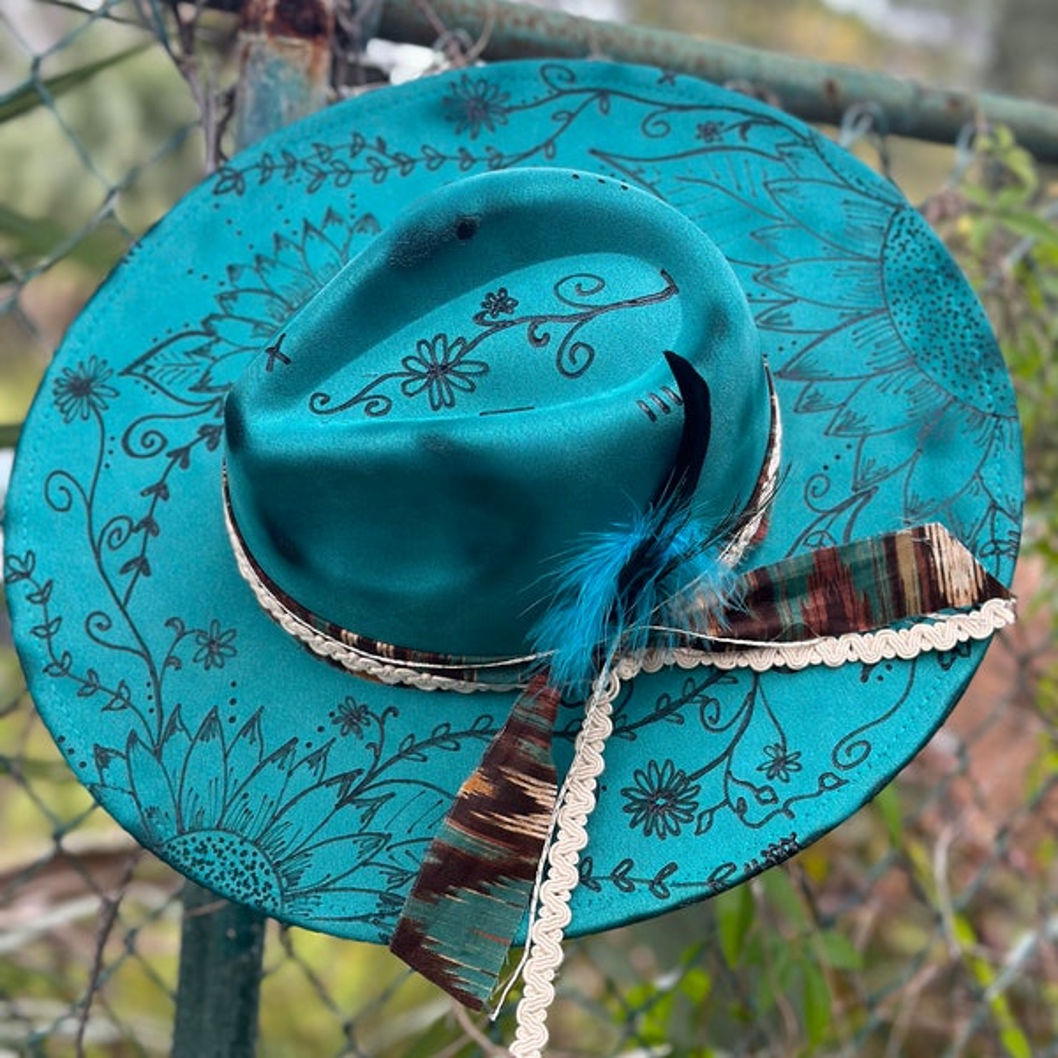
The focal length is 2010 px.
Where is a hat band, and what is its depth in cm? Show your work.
Position in the image: (450, 665)
Edge pixels: (297, 639), (767, 512)
Apparent span = √((767 - 297)² + (639 - 512)²) = 487 px
True span ≈ 17.3 cm
Depth = focal length · true span / apparent span = 2010 · 17.3 / 487 = 71.4 cm
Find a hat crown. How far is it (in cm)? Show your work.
Position in the image: (485, 408)
Edge pixels: (258, 561), (718, 254)
Apparent span = √((718 - 258)² + (561 - 254)²) = 553 px
True span ≈ 18.6 cm
Depth = focal length · true span / apparent span = 2010 · 18.6 / 553 = 67.6 cm
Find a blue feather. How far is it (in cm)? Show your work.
Position in the image: (642, 568)
Edge pixels: (572, 692), (706, 385)
Apparent span = √((706 - 572)² + (692 - 385)²) = 335 px
True span ≈ 11.4 cm
Depth = focal length · true span / apparent span = 2010 · 11.4 / 335 = 68.4 cm
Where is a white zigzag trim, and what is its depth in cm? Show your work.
Position in the image: (852, 642)
Edge pixels: (644, 670), (1014, 618)
Apparent span = √((1014 - 644)² + (670 - 618)²) = 374 px
True span ≈ 12.9 cm
Depth = focal length · true span / apparent span = 2010 · 12.9 / 374 = 69.3 cm
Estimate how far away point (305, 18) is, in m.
0.89
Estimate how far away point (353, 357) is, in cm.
69.0
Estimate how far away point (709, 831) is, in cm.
67.9
